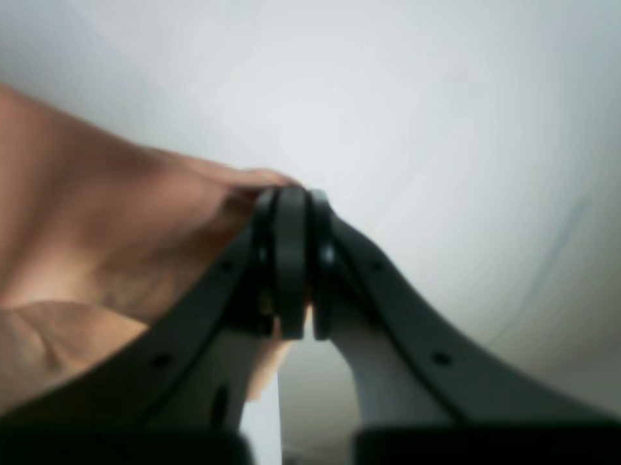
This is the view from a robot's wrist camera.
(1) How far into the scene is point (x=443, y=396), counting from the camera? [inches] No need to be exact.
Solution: 2
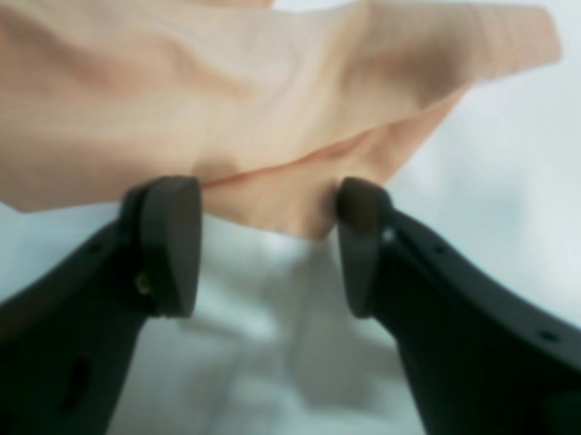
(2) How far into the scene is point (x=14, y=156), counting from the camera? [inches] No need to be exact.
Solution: 5
